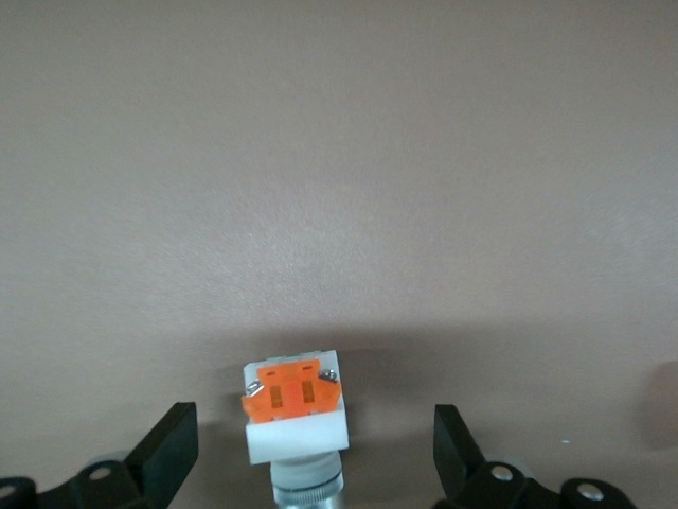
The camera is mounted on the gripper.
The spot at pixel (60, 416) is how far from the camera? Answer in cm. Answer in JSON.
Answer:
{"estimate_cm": 18.0}
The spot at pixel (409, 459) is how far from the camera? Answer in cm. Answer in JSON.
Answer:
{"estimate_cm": 18.5}
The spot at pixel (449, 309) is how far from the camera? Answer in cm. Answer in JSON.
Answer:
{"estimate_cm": 19.0}
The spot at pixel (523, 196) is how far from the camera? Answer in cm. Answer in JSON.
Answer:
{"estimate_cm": 19.6}
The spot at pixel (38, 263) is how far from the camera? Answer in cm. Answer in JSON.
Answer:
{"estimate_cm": 18.5}
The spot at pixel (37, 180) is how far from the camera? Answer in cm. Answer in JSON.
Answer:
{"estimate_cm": 18.8}
